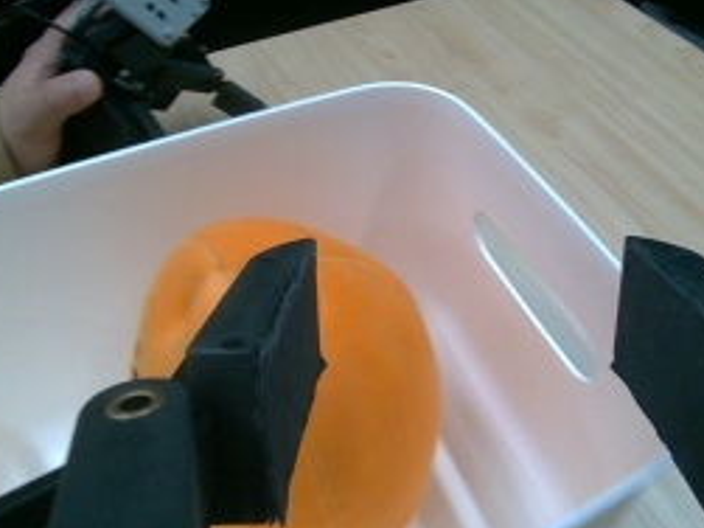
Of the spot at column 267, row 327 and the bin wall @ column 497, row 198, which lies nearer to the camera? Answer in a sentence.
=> The spot at column 267, row 327 sits closer.
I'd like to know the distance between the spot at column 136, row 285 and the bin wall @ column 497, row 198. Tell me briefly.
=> 158mm or so.
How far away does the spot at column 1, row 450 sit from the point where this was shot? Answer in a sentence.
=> The depth is 302mm.
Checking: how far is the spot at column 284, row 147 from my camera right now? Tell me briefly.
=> Maybe 250mm.
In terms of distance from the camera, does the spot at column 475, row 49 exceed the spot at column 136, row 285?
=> Yes
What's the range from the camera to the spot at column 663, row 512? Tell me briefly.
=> About 267mm from the camera.
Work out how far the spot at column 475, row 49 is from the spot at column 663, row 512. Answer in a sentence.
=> It's about 405mm.
